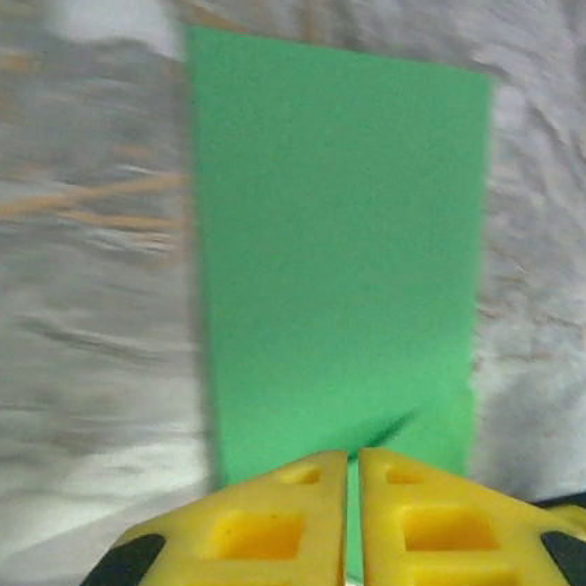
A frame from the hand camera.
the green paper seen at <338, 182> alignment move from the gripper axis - left 3 millimeters; up 36 millimeters
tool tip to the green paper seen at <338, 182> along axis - 55 millimeters
